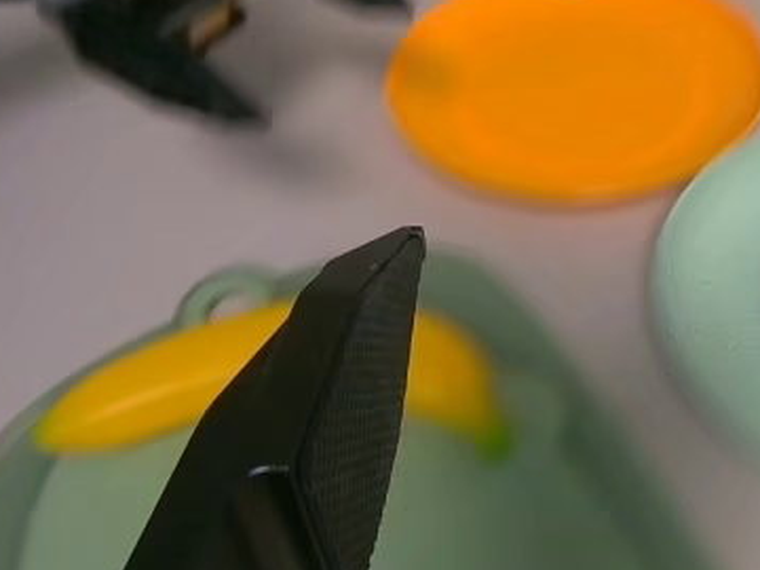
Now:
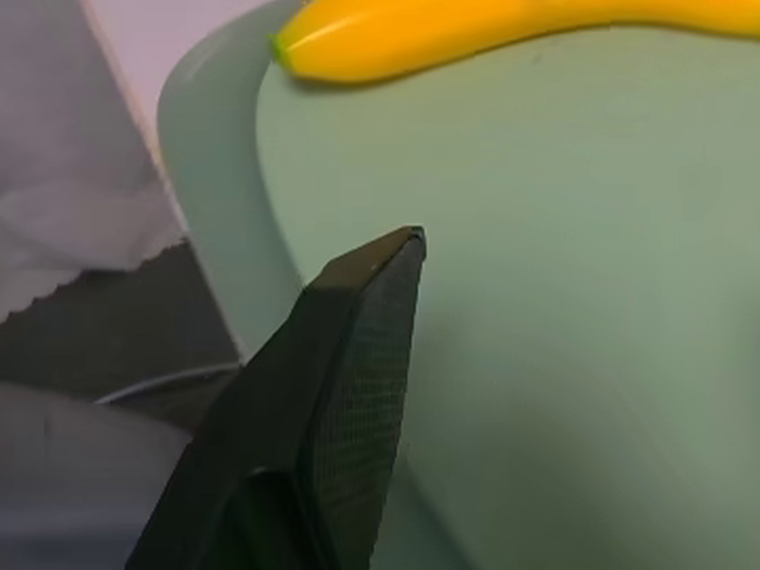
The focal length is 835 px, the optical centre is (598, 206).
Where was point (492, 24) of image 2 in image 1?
hidden
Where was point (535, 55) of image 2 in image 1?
hidden
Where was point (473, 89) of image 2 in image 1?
hidden
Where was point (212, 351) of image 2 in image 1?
hidden
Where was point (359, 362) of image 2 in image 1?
on the gripper
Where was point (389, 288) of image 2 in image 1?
on the gripper
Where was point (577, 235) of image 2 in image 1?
out of view
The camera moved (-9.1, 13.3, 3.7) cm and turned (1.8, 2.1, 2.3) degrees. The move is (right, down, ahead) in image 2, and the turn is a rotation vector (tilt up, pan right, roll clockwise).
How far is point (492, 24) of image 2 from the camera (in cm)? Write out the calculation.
In image 1: hidden, so can't triangulate
Estimated depth ≈ 25.2 cm
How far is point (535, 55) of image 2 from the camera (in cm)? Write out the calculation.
In image 1: hidden, so can't triangulate
Estimated depth ≈ 26.2 cm
